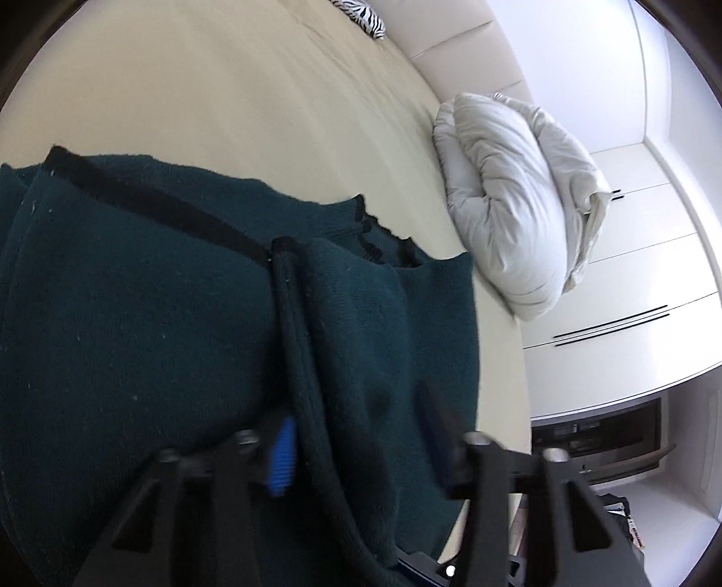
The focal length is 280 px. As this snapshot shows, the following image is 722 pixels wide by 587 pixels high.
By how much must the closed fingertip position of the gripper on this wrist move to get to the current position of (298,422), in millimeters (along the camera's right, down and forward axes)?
(-23, 5, -36)

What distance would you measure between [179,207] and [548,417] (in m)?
2.201

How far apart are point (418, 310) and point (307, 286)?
7.9 cm

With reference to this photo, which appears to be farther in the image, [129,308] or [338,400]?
[338,400]

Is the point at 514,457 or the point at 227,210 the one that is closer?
the point at 514,457

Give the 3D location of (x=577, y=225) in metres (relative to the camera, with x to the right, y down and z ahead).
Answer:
(0.512, -0.209, 0.483)

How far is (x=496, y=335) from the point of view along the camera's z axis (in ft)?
1.986

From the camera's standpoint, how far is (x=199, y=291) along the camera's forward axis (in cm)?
9.6

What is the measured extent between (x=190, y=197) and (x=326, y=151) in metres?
0.149

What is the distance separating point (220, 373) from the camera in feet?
0.311

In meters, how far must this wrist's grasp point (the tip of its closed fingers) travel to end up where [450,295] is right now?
0.100

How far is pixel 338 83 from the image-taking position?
27.1 centimetres

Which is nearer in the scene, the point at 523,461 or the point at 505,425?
the point at 523,461

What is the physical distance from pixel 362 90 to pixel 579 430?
5.107 m

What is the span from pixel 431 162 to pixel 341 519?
631 millimetres

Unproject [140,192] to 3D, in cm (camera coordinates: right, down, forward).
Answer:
(-9.0, -4.9, 7.8)

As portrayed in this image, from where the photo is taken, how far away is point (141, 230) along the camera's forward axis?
79mm

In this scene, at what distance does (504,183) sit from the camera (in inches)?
18.05

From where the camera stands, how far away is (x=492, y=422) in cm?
46.7

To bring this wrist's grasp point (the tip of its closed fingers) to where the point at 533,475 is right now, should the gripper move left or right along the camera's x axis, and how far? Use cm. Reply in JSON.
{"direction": "right", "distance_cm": 4.9}

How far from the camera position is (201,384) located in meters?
0.088

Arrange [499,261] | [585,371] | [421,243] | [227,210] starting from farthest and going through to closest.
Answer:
[585,371]
[499,261]
[421,243]
[227,210]

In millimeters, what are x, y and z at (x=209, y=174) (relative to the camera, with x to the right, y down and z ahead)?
(-74, -68, 108)

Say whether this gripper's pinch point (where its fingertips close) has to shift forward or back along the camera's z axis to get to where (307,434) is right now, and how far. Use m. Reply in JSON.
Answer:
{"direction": "back", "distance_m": 0.038}

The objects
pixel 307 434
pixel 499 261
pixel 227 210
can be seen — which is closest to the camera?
pixel 307 434

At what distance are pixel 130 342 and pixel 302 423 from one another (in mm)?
69

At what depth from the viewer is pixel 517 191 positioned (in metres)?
0.439
